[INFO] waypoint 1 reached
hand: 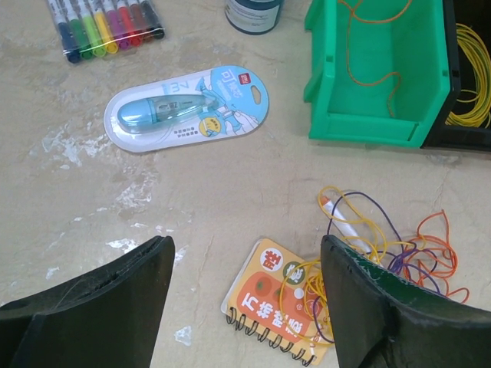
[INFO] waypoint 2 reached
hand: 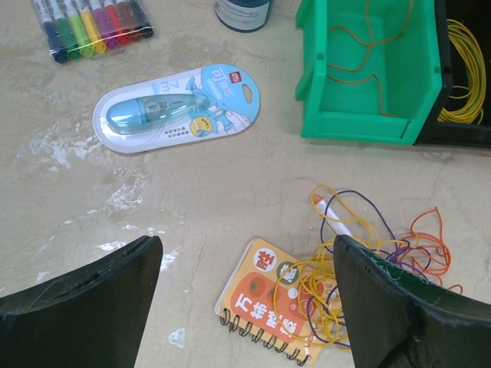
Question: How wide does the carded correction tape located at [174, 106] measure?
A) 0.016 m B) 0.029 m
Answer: B

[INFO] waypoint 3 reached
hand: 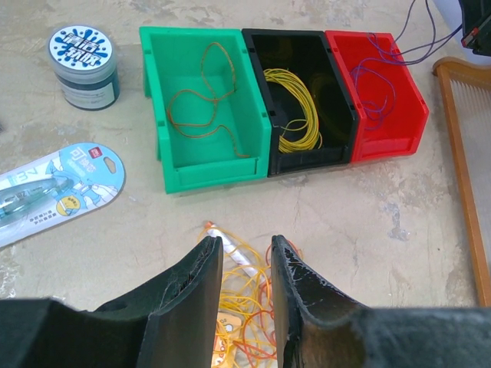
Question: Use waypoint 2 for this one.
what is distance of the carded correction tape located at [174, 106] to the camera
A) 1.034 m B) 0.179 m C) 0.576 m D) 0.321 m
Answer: D

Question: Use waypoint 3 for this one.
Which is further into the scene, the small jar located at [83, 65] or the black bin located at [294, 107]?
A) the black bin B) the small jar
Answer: A

